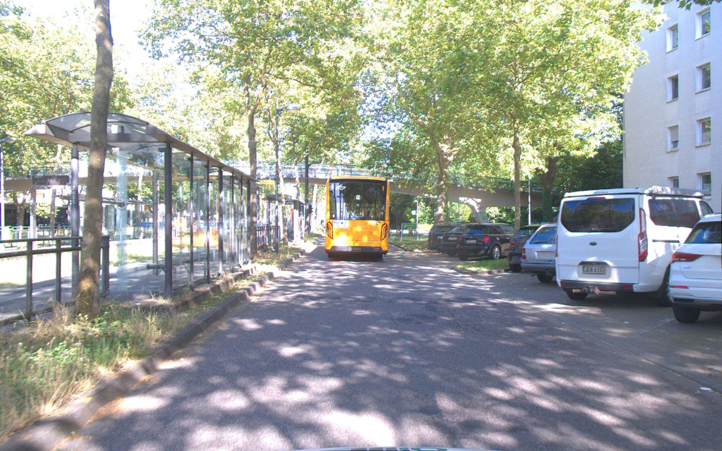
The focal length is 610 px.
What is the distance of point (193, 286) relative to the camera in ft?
35.9

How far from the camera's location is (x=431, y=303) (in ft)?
38.9

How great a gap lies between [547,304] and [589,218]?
2060 mm

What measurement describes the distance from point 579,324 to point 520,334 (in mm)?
1336

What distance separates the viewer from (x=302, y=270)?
19.6 meters

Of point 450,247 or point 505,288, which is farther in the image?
point 450,247

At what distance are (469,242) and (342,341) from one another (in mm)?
16591

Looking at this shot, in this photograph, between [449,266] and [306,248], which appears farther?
[306,248]

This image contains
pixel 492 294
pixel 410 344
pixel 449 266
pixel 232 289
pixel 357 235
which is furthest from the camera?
pixel 357 235

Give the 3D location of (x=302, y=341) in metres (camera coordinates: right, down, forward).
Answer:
(-0.85, 1.49, 7.95)

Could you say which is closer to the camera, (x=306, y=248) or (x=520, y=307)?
(x=520, y=307)

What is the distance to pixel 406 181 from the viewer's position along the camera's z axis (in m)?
47.2

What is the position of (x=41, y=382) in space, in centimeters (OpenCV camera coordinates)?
(-251, 118, 468)

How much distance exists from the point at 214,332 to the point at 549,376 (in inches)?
180

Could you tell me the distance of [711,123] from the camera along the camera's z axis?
31717mm

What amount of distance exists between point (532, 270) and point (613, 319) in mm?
5268

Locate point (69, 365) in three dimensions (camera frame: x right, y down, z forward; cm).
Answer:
(-257, 118, 523)

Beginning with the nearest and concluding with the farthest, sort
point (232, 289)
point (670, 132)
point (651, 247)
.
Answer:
1. point (651, 247)
2. point (232, 289)
3. point (670, 132)

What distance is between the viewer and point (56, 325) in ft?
21.9

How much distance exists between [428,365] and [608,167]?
53.6m

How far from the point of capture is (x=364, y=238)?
2348 cm

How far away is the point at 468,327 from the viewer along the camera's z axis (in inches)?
366

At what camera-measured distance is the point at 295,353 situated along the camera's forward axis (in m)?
7.11
